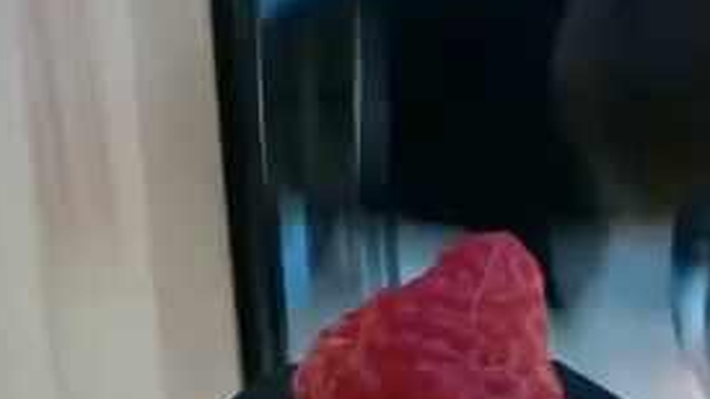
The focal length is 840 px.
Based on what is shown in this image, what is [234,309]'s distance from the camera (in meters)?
0.342

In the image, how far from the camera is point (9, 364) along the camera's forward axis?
0.819 ft

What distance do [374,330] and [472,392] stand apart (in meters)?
0.013

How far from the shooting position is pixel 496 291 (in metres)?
0.095

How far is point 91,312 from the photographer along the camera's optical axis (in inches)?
10.97

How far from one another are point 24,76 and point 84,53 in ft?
0.087

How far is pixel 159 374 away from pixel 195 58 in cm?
12.1

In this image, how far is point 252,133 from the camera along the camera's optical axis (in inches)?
13.95

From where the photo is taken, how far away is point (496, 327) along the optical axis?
9.1 centimetres

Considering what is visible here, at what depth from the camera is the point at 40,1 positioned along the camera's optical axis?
10.30 inches

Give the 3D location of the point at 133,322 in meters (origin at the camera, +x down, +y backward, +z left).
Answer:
(0.044, -0.296, 0.079)

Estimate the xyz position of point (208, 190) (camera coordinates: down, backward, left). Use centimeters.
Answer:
(-0.3, -33.1, 5.8)

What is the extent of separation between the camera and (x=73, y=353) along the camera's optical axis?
0.892ft

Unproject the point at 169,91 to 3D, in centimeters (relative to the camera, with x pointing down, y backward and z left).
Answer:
(-4.0, -31.3, 6.9)

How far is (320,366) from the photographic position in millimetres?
88
